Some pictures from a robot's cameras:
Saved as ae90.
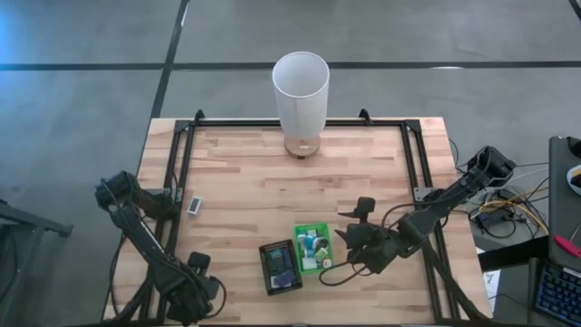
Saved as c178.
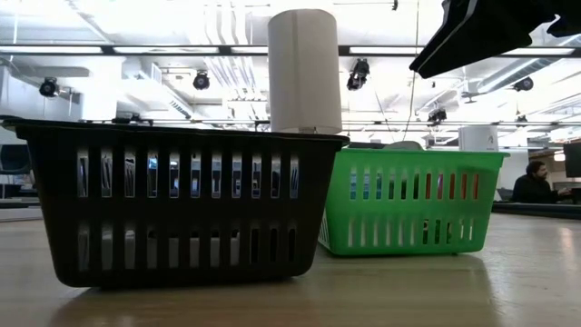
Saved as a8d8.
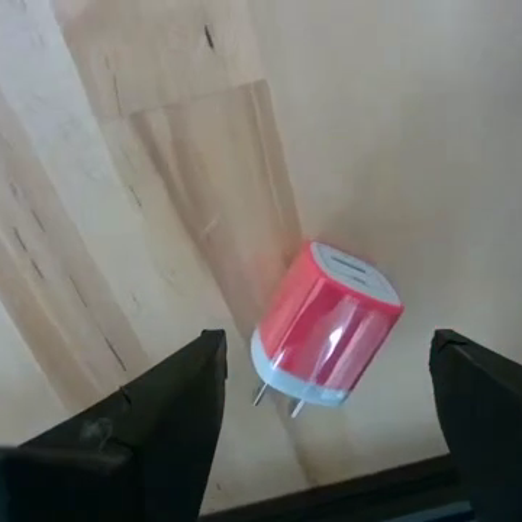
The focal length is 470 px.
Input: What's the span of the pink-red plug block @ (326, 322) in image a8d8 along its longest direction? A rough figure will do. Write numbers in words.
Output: Two inches
